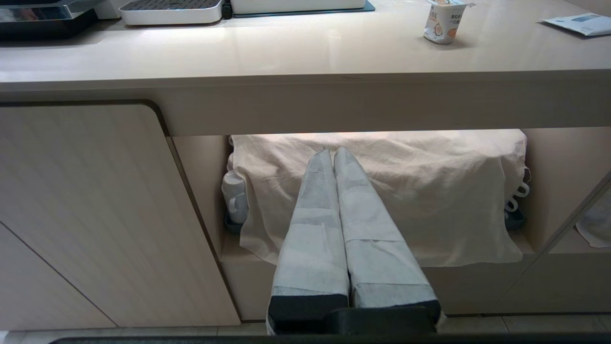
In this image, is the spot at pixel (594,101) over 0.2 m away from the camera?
Yes.
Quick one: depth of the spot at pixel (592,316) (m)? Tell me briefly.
About 1.048 m.
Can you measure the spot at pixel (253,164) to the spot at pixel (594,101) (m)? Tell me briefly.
About 0.648 m, straight-line.
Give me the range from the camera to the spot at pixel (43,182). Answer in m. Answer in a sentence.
The camera is 0.558 m from the spot at pixel (43,182).
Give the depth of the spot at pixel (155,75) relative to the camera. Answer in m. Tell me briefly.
0.436 m or so.
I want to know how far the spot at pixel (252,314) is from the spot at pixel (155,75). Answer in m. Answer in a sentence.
I get 0.803 m.
